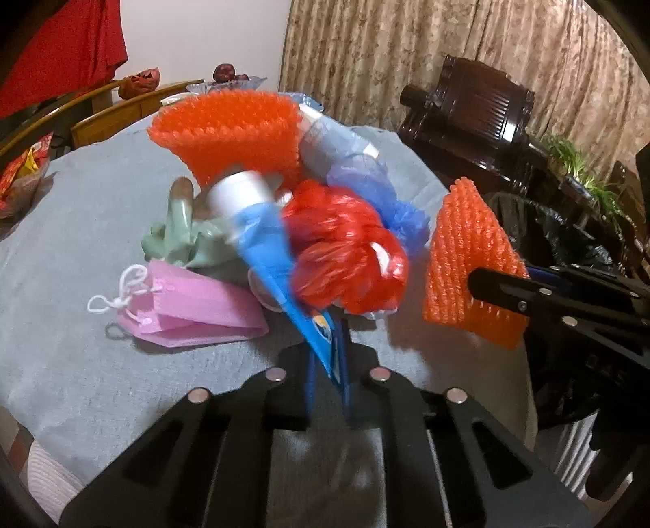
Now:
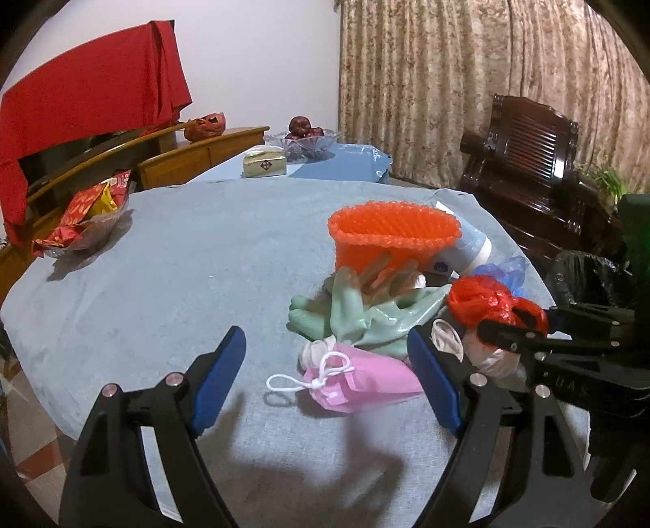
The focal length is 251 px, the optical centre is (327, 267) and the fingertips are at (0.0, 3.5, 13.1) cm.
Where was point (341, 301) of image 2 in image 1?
[171, 216]
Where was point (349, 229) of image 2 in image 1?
[169, 128]
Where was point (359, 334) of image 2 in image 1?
[187, 252]
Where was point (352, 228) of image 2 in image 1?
[172, 127]
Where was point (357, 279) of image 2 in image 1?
[188, 189]
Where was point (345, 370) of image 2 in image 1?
[152, 288]
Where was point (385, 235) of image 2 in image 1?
[207, 128]
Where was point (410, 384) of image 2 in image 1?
[245, 315]
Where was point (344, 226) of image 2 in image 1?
[164, 125]
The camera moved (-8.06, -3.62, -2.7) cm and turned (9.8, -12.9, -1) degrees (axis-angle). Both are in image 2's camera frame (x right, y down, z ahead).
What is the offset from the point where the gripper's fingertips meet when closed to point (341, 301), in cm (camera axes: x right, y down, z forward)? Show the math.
Match in image 1: (171, 216)
Lens distortion: too large to triangulate
Depth by eye ~ 19.4 cm
Right of the camera = (x - centre x) * depth / focal length = (341 - 327) * 19.4 / 251 = 1.1 cm
Down from the camera = (y - centre y) * depth / focal length = (301 - 267) * 19.4 / 251 = 2.6 cm
From the fingertips = (right, down, depth) - fingertips = (1.1, 2.6, 19.4) - (0.0, 3.5, 13.1) = (1.1, -0.9, 6.3) cm
Between the fingers? no
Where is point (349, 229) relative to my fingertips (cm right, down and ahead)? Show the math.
Match in image 1: (169, 128)
Lens distortion: too large to triangulate
Depth by eye ~ 16.5 cm
Right of the camera = (x - centre x) * depth / focal length = (349 - 327) * 16.5 / 251 = 1.4 cm
Down from the camera = (y - centre y) * depth / focal length = (229 - 267) * 16.5 / 251 = -2.5 cm
From the fingertips = (right, down, depth) - fingertips = (1.4, -2.5, 16.5) - (0.0, 3.5, 13.1) = (1.4, -6.0, 3.4) cm
Between the fingers? no
